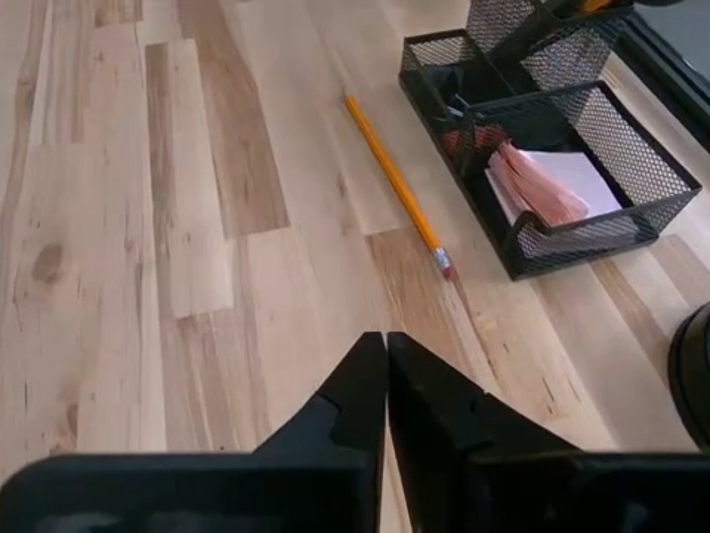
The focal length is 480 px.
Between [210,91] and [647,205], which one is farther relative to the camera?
[210,91]

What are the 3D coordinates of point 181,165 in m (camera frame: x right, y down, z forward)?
(-0.124, -0.072, 0.339)

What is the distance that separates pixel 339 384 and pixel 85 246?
0.919ft

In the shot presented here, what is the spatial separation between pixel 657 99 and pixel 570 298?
22.2 centimetres

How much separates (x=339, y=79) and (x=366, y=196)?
129mm

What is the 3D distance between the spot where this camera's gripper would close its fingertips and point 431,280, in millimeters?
188

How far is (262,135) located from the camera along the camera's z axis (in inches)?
14.08

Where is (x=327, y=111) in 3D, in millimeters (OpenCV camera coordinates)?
(-21, -121, 374)

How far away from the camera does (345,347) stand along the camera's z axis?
0.879 ft

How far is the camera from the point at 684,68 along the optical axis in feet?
1.281

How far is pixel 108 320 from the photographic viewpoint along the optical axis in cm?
27.1

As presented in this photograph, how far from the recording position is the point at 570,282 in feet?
0.972

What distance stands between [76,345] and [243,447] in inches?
4.44

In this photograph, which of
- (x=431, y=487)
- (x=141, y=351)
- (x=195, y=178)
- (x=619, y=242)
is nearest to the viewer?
(x=431, y=487)

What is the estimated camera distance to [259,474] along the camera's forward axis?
34 mm

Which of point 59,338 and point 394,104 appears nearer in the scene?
point 59,338

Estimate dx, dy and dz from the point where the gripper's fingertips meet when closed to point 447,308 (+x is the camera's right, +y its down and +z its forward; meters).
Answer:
(0.046, 0.006, 0.174)

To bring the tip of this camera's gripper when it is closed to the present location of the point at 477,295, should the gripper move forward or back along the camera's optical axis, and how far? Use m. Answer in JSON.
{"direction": "forward", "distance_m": 0.179}

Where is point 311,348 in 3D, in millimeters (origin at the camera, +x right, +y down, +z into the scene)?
(-24, 46, 266)

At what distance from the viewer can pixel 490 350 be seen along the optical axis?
0.270m

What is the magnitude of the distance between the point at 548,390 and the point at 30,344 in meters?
0.286

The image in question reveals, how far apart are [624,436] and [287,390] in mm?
176

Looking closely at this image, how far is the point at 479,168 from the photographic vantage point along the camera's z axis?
0.331m

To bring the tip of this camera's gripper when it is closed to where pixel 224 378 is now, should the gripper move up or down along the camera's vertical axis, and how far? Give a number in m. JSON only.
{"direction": "down", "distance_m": 0.041}

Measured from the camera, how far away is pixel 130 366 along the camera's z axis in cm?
25.7

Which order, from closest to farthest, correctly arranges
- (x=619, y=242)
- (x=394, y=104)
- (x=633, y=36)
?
1. (x=619, y=242)
2. (x=394, y=104)
3. (x=633, y=36)

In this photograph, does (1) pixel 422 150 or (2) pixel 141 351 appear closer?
(2) pixel 141 351
